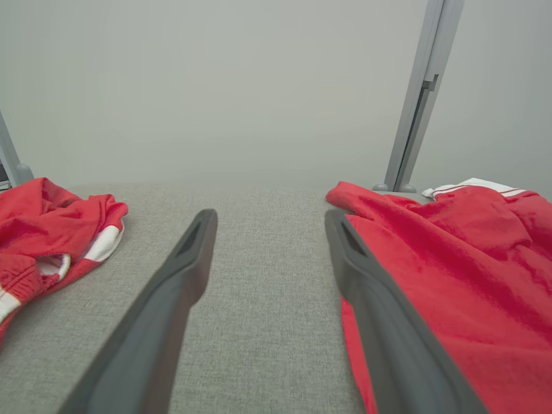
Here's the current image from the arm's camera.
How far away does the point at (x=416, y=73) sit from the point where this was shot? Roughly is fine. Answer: 57 cm
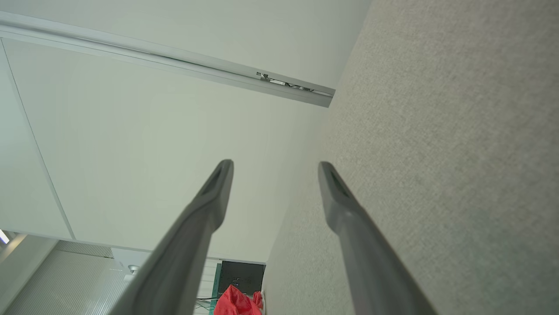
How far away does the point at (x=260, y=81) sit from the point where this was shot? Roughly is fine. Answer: 66 cm
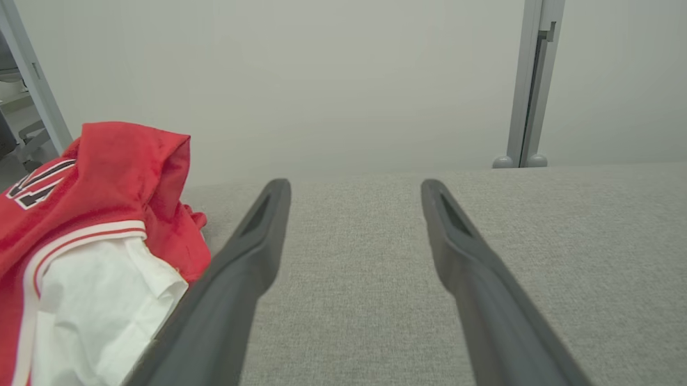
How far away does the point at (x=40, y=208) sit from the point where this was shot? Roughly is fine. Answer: 24 cm
